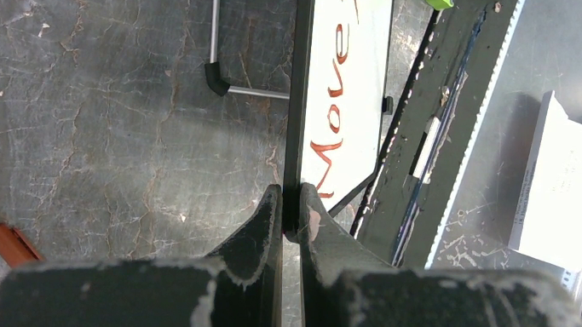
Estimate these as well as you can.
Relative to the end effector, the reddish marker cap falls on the left.
